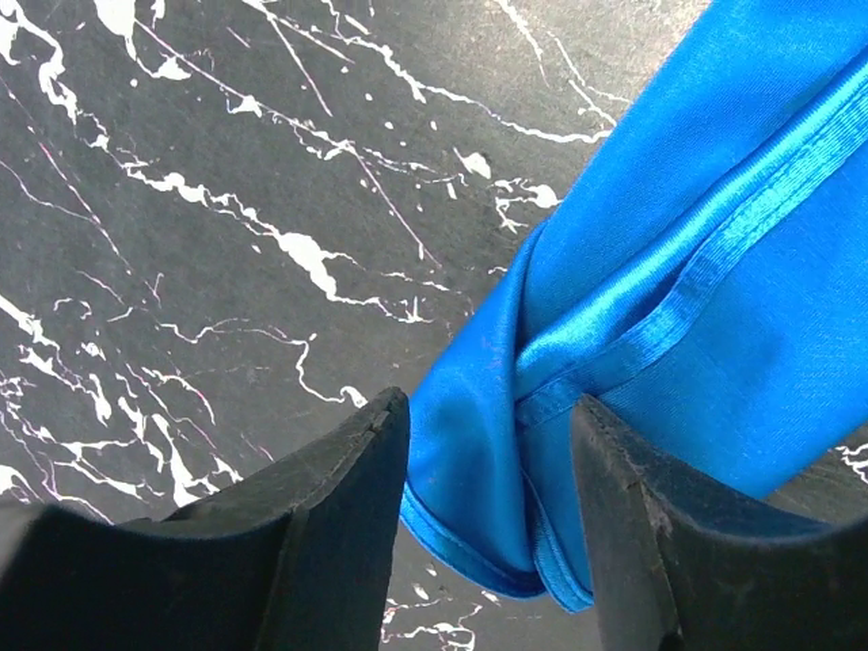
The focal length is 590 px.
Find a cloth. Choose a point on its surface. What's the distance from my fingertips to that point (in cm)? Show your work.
Where the fingertips would meet: at (487, 401), depth ≈ 14.9 cm
Cloth: at (821, 210), depth ≈ 12.7 cm
Forward = object depth − fingertip depth = 12.7 − 14.9 = -2.2 cm
Right of the fingertips ≈ 7.3 cm
Down from the fingertips ≈ -4.4 cm
Total distance = √(forward² + right² + down²) = √((-2.2)² + 7.3² + (-4.4)²) = 8.8 cm
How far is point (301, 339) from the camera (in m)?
0.21
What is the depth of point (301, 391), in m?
0.21
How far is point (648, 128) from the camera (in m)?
0.14
